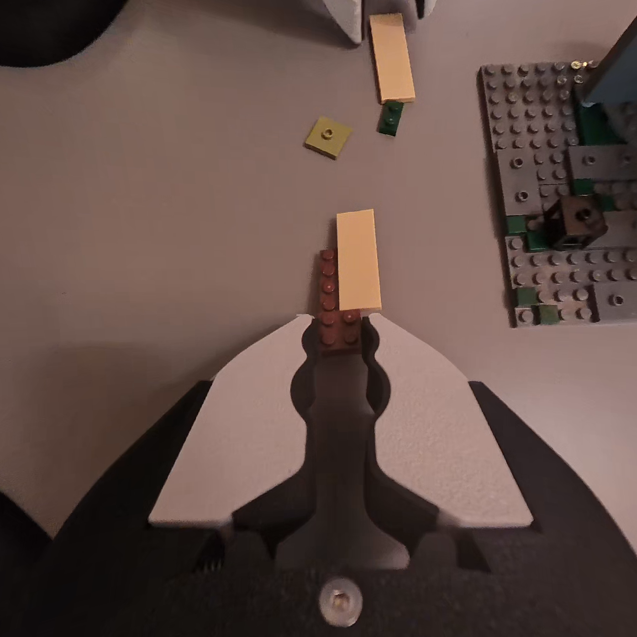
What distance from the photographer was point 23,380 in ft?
0.516

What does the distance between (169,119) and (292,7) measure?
86 millimetres

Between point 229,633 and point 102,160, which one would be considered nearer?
point 229,633

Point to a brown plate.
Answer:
[336,332]

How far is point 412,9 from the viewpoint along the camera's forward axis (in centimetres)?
19.5

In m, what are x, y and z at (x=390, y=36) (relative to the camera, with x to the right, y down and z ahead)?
(0.036, -0.135, 0.187)

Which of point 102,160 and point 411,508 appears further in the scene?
point 102,160

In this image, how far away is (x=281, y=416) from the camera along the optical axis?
83 mm

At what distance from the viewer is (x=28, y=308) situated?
0.165m

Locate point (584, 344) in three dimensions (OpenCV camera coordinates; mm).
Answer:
(112, 12, 147)

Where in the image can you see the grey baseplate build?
[590,199]

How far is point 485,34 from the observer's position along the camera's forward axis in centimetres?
18.9

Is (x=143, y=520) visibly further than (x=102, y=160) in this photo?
No

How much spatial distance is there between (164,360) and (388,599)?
0.133 m

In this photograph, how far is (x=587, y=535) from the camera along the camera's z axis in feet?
0.183

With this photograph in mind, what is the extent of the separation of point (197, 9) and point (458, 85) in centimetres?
13.6

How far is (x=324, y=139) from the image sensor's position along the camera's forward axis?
17.5 centimetres

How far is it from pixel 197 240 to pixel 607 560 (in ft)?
0.553

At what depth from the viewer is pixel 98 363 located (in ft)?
0.517
